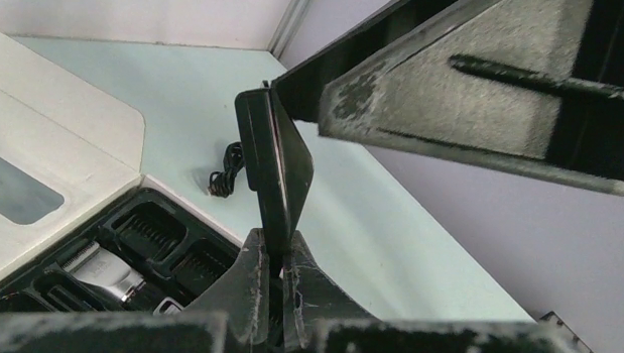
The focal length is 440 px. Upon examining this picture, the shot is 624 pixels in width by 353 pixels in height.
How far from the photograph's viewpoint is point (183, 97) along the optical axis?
2.088 feet

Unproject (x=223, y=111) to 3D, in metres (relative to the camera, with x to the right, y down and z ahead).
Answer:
(-0.137, -0.100, 0.662)

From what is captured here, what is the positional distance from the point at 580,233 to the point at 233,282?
719mm

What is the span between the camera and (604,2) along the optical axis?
0.367 feet

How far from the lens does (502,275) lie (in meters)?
0.751

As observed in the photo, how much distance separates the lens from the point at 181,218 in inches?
15.47

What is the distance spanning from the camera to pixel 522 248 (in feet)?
2.383

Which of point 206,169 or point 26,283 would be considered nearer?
point 26,283

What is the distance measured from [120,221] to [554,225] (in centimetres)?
63.6

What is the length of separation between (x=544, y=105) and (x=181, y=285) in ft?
1.020

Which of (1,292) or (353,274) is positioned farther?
(353,274)

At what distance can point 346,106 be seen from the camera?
10.1 cm

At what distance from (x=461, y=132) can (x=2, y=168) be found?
368 mm

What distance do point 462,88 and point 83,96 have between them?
0.378 meters

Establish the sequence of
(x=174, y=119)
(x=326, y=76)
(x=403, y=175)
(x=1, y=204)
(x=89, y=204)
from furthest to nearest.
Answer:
(x=403, y=175)
(x=174, y=119)
(x=89, y=204)
(x=1, y=204)
(x=326, y=76)

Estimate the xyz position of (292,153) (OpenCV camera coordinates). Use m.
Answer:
(-0.005, -0.006, 0.119)

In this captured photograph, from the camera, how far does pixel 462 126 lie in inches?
4.31

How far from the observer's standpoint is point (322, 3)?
2.899 feet

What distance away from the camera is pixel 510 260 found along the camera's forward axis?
2.429 feet

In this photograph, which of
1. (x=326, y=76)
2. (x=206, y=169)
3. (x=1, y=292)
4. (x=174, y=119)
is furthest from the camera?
(x=174, y=119)

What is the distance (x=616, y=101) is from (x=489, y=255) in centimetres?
70.5

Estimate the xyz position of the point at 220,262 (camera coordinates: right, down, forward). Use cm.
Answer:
(-8.4, 7.8, 38.8)

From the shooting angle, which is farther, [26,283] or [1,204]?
[1,204]
